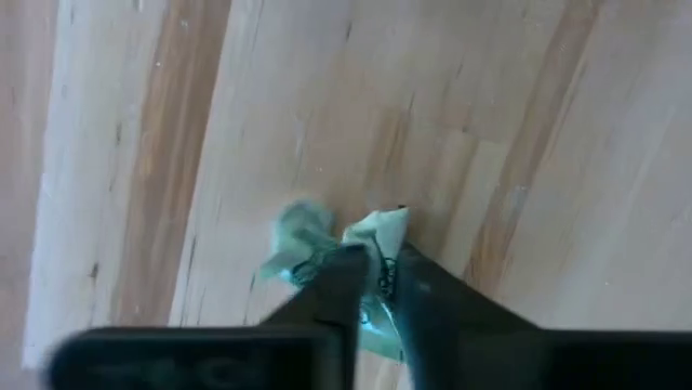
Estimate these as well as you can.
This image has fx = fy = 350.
Question: Which one is more in the foreground, the surface at [455, 38] or the surface at [444, 306]?
Answer: The surface at [444, 306].

Question: Which one is more in the foreground, the surface at [77, 30] or the surface at [546, 284]?
Answer: The surface at [77, 30].

Question: How far is the surface at [164, 172] from me, looking through this camera in cm?
Answer: About 10.1 cm.

Question: Does the surface at [641, 18] lie beyond 4.9 cm of the camera? Yes or no?
Answer: Yes.

Question: how far away is the surface at [37, 43] from the camera in this shot
I need it in cm.
Answer: About 9.3 cm.

Question: Find the real distance, not the image one, between the surface at [546, 284] and the surface at [164, 172]. I need it in cm.
Answer: About 12.3 cm.

Question: need distance the surface at [444, 306] to the surface at [641, 18]
I need it in cm.
Answer: About 9.9 cm.

